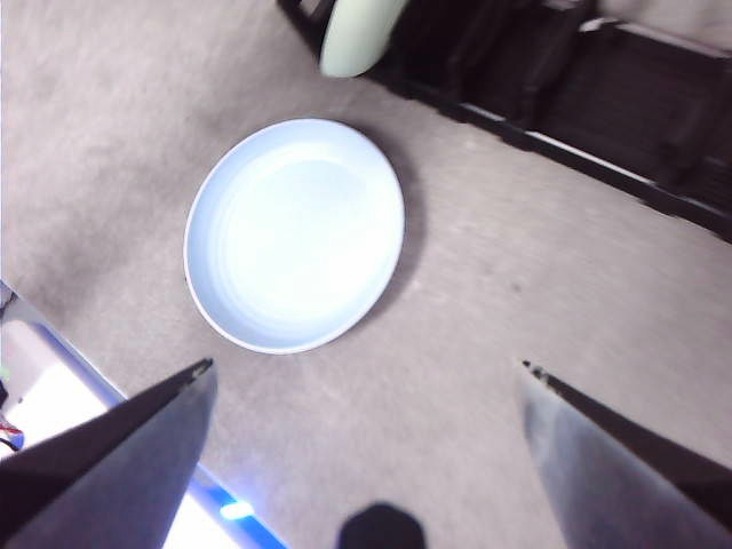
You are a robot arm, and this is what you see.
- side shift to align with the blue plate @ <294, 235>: Left: 7 cm
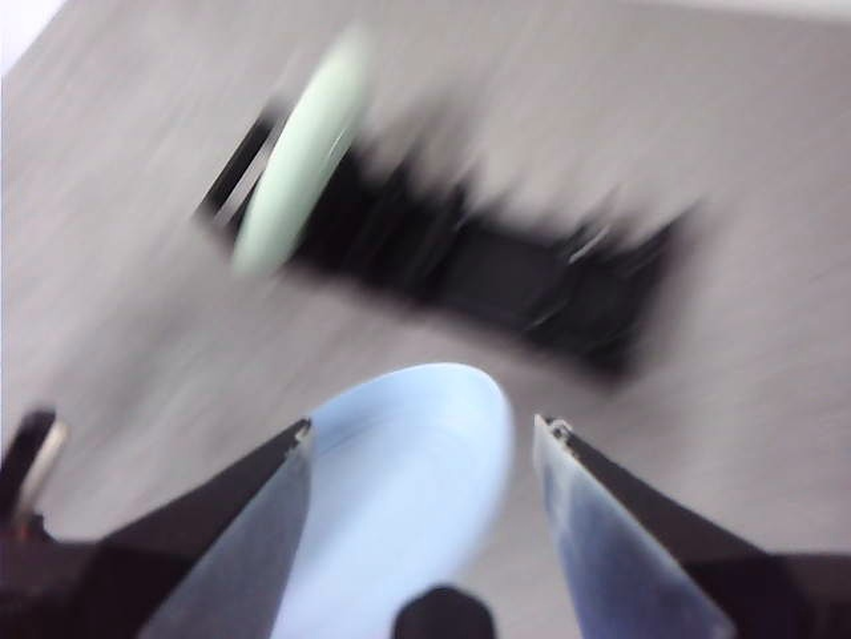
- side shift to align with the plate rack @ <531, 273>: Right: 8 cm
